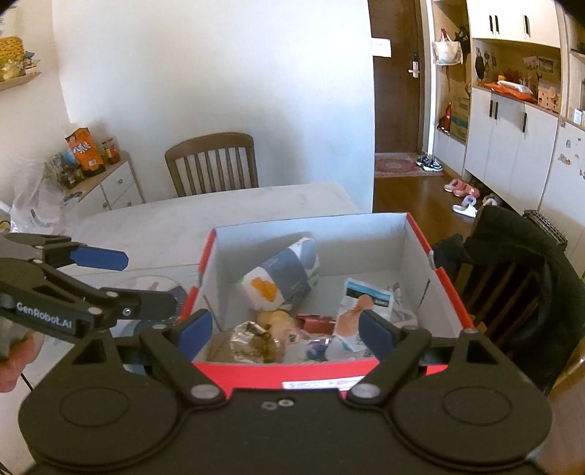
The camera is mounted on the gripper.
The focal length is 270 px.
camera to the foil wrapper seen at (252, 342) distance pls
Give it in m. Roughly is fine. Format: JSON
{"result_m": 0.27}
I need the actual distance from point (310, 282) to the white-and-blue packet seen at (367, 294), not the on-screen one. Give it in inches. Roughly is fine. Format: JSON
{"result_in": 4}
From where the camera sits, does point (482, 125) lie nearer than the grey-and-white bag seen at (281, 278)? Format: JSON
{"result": false}
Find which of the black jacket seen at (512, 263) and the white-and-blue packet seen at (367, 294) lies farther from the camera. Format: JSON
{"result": "black jacket"}
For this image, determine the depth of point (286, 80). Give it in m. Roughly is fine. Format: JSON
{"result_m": 1.06}
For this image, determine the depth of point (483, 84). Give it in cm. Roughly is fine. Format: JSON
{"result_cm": 140}
